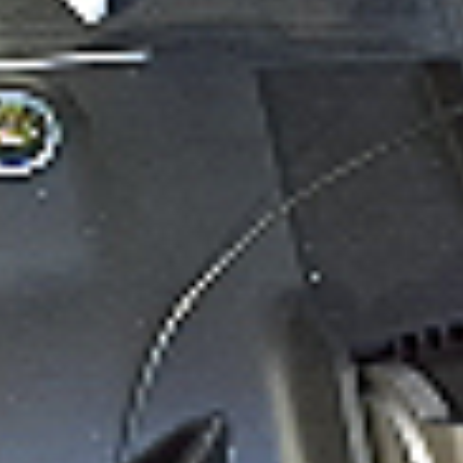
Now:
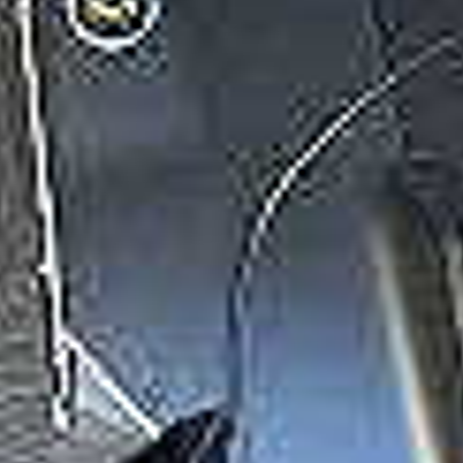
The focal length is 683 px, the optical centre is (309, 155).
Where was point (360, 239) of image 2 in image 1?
[255, 367]
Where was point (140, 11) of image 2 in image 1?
[40, 138]
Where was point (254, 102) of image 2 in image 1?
[152, 228]
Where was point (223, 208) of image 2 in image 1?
[117, 337]
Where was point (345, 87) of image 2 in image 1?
[243, 213]
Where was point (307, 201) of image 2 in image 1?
[202, 328]
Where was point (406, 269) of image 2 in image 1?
[301, 396]
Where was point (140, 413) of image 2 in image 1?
out of view
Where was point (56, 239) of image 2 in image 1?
out of view
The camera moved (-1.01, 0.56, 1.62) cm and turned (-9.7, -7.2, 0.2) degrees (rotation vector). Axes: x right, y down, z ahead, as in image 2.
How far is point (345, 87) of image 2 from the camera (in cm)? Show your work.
Same point in image 1: (243, 213)
Lens distortion: small
Corrected for the turn = (243, 213) rotated by (9.7, 7.2, -0.2) degrees = (329, 97)
Parallax in x = 329 - 345 = -16 px
Pixels from centre = 329 - 309 = 20 px
Depth = (focal length × move right - pixels from centre × move ahead) / parallax = (683 × (-1.01) - 20 × 1.62) / (-16) = (-689.83 - 32.4) / (-16) = -722.23 / (-16) = 45.1 cm
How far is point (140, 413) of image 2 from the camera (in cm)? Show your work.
Same point in image 1: out of view, so can't triangulate
Estimated depth ≈ 37.7 cm
